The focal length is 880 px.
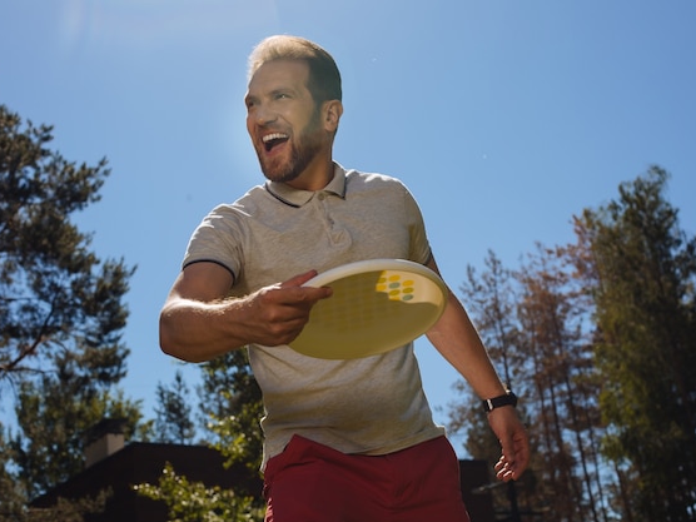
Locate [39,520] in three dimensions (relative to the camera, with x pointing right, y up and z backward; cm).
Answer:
(-624, -524, -1784)

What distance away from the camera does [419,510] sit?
2.53 meters

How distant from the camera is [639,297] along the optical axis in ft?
91.8

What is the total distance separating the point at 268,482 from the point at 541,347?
34802 mm

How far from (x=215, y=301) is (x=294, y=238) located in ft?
2.03

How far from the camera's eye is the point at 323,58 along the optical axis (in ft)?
9.97

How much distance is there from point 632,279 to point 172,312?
27.7 meters

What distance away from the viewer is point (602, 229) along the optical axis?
29.5 m

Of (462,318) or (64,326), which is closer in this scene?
(462,318)

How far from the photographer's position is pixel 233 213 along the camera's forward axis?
2777mm

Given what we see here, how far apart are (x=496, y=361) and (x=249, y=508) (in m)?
19.9

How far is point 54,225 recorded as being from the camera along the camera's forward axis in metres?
20.0

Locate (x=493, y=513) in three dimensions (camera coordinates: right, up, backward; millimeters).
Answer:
(4947, -8577, -29803)

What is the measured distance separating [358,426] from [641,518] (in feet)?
86.1

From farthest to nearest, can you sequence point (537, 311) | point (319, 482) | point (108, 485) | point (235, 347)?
point (537, 311)
point (108, 485)
point (319, 482)
point (235, 347)

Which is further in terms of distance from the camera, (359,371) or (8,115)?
(8,115)

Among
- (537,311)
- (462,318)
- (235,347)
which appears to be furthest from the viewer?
(537,311)

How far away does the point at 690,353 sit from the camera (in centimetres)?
2699

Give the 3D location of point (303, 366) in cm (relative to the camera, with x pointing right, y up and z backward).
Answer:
(-13, -31, -262)

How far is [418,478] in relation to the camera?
8.43 feet

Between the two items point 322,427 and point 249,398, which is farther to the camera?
point 249,398

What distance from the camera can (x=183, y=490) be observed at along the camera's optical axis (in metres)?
15.5

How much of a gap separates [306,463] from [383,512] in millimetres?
260
